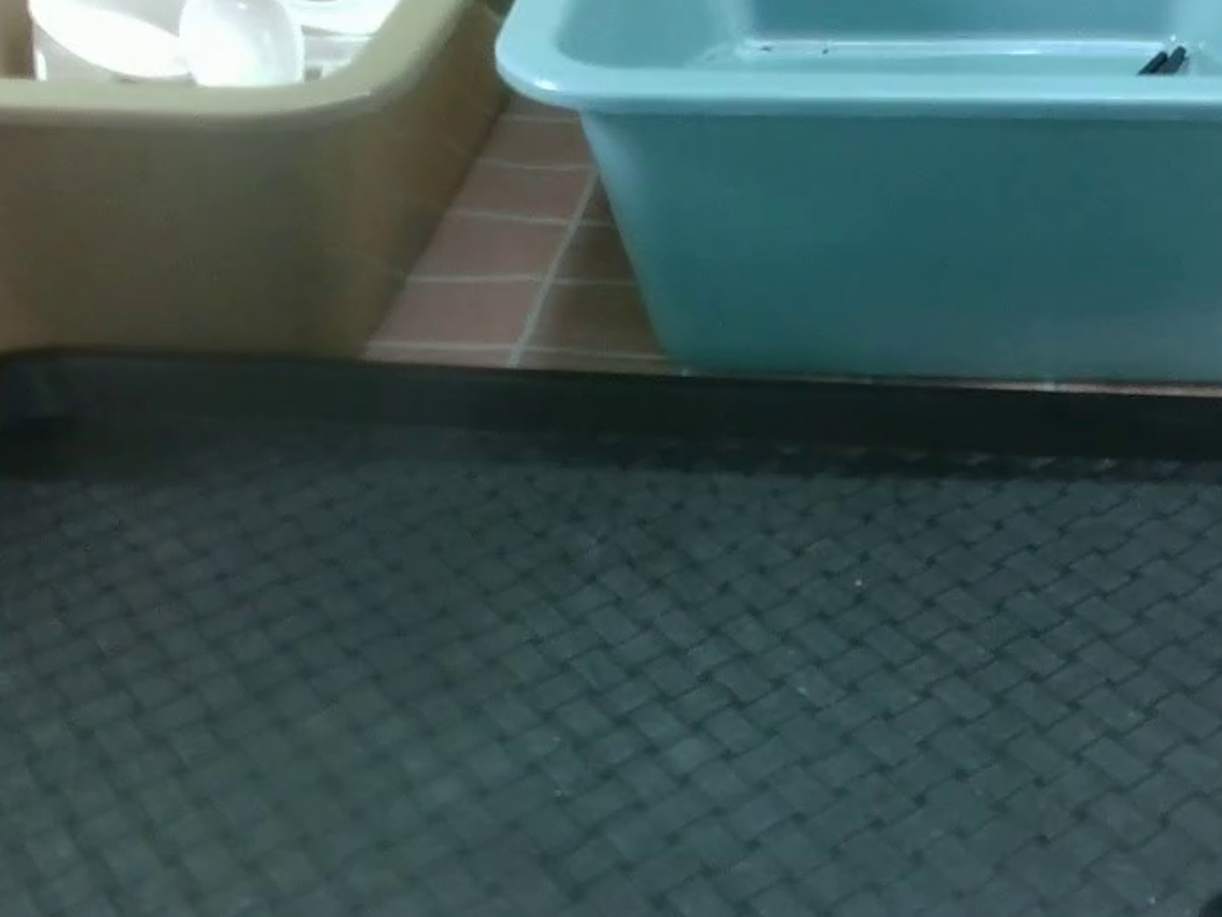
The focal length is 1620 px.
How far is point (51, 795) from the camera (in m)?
0.320
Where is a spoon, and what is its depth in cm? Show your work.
Location: (235, 29)
Opposite edges: (178, 32), (302, 32)
Apparent size = 302 − 178 = 124 px
True size ≈ 4.4 cm
Depth = focal length × true size ÷ apparent size = 1620 × 4.4 ÷ 124 = 57.5 cm
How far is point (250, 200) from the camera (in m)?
0.388
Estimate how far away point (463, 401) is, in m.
0.419
